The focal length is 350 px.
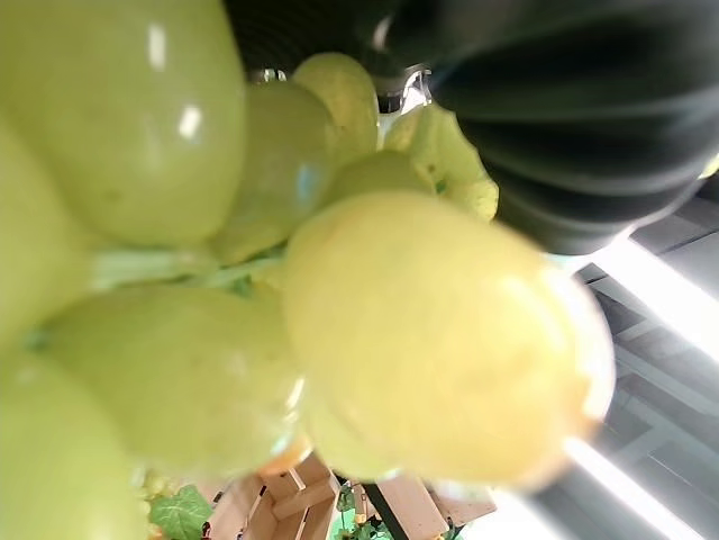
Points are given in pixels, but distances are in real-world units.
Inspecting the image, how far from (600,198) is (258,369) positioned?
0.079 m

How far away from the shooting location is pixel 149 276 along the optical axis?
0.074 meters

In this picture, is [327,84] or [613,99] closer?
[613,99]

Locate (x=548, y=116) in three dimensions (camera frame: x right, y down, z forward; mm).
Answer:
(32, -30, 62)

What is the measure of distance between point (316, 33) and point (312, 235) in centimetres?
4.0

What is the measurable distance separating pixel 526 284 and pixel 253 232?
0.215ft

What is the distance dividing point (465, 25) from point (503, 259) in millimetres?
46

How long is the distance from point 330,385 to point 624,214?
0.070 m

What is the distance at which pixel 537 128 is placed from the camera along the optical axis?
0.213ft

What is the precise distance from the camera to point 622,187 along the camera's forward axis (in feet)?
0.212

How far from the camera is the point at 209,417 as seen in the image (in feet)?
0.253

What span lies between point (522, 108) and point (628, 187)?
0.024m

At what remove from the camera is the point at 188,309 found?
75 millimetres

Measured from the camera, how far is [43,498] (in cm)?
6.9

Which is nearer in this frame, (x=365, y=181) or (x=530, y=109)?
(x=530, y=109)

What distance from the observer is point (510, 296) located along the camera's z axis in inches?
3.18

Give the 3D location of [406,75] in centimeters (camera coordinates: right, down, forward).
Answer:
(0.9, -4.5, 7.5)

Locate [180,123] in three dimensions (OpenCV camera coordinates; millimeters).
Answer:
(-32, -29, 62)

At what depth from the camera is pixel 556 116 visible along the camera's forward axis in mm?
61

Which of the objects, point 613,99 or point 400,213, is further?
point 400,213

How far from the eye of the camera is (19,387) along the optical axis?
2.78 inches
